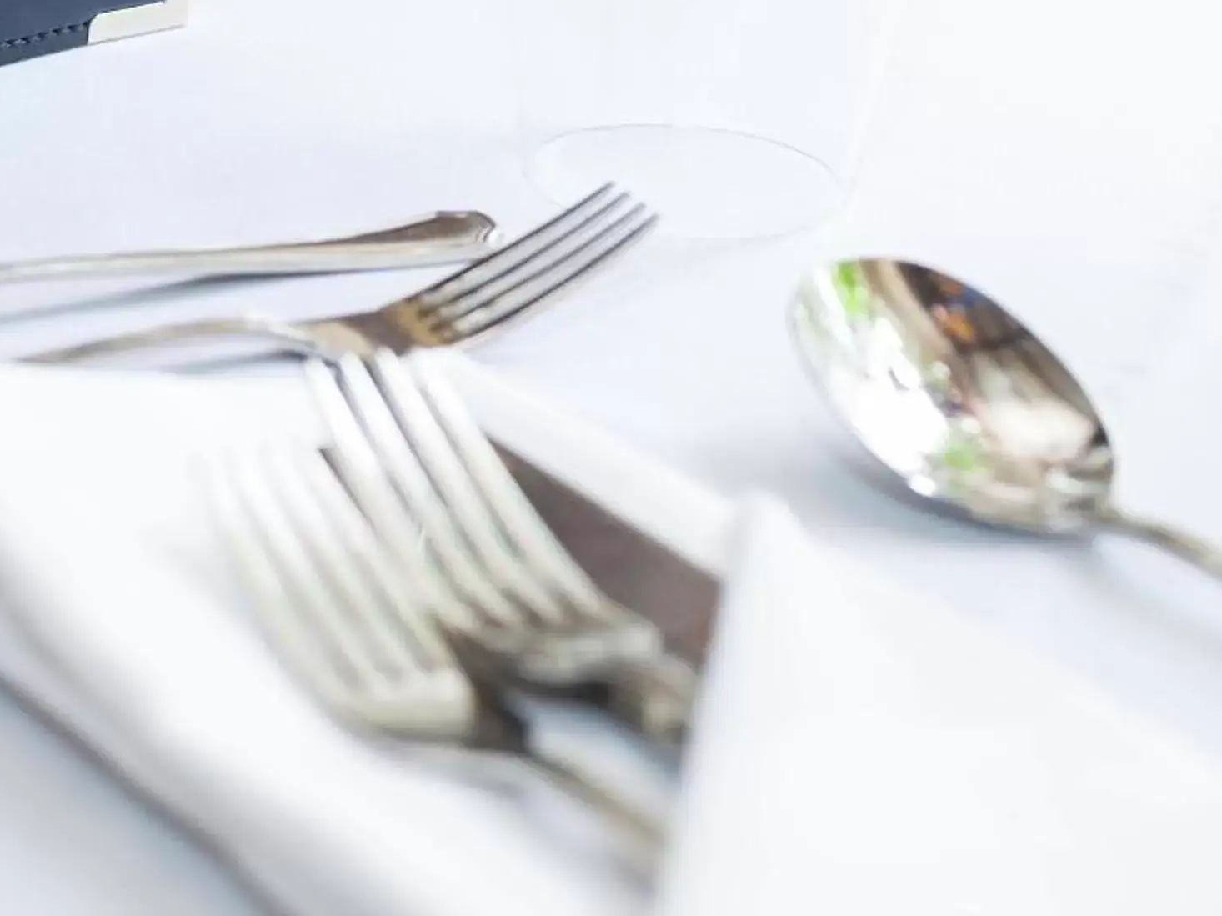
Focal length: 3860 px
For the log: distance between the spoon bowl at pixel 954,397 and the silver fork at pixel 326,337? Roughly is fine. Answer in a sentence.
distance from the spoon bowl at pixel 954,397 to the silver fork at pixel 326,337 is roughly 0.11m

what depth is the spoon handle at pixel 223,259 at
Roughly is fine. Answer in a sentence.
The spoon handle at pixel 223,259 has a depth from the camera of 0.69m.

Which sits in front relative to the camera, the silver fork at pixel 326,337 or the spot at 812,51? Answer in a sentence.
Between the silver fork at pixel 326,337 and the spot at 812,51, the lens is nearest to the silver fork at pixel 326,337.

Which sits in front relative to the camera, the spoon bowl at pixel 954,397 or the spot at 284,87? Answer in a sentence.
Depth-wise, of the spoon bowl at pixel 954,397 and the spot at 284,87, the nearer is the spoon bowl at pixel 954,397.

